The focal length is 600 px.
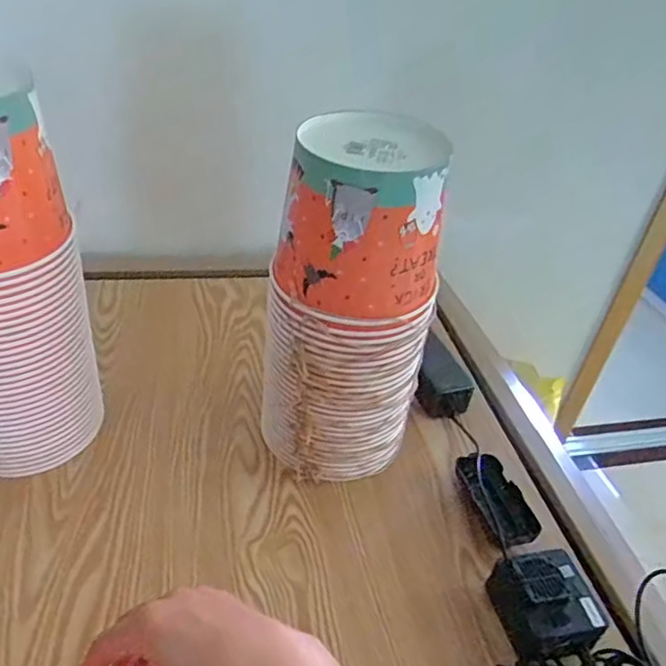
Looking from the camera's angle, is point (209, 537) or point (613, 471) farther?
point (613, 471)

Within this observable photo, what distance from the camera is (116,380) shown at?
742 millimetres

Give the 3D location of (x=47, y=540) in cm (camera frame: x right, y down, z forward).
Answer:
(-27.1, 19.8, 55.3)

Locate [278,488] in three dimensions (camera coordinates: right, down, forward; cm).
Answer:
(-5.9, 16.7, 63.8)

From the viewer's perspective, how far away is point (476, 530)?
0.61 m

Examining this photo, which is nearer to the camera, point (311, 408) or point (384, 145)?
point (384, 145)

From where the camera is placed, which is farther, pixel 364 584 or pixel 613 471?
pixel 613 471

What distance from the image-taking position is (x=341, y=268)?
1.651 feet

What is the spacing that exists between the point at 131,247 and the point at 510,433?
65.8 centimetres

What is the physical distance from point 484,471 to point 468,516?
0.05m

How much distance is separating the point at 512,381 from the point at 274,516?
1.313 ft

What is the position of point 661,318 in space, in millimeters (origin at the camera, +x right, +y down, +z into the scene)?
(1384, -61, 2597)

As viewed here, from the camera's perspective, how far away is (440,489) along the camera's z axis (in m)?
0.67

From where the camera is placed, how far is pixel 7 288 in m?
0.49

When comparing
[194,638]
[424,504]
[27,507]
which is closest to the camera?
[194,638]

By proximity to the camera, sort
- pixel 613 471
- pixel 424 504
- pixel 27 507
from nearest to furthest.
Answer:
pixel 27 507
pixel 424 504
pixel 613 471

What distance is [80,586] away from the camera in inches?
20.50

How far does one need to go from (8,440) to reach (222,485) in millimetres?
221

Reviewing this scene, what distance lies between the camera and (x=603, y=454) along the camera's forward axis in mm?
1976

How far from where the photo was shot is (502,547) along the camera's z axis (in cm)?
59.7

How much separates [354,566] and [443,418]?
0.23 m

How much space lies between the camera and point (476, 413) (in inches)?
29.78

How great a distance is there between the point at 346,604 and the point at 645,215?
1263 millimetres
